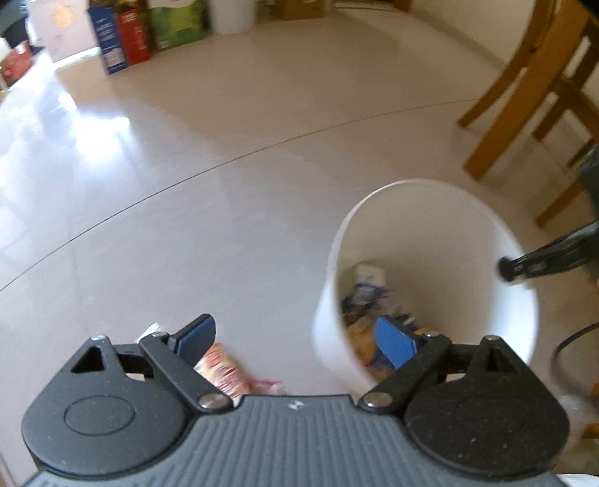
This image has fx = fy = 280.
Would you say point <339, 105> sits under 50 centimetres away from the camera? No
Say the depth of point <342, 71>. No need to be exact. Don't use digits. Eighty-two centimetres
For this image, determine the depth of point <229, 212>. No need to be exact. Don't use digits. Fifty-three centimetres
Taking depth into account, what's the distance between point <194, 130> and point <339, 105>? No need to be exact. Don't use digits. Forty centimetres
From where this photo was taken, how far away is point <194, 130>? No need to be exact. Don't use digits. Sixty-four centimetres
how far away is point <170, 187> from the camera in this shot
No need to be exact. Don't use digits. Fifty-five centimetres
What's the straight distance from point <170, 187> over to point <309, 26>? No need to be exact. Don't use digits. One hundred ten centimetres
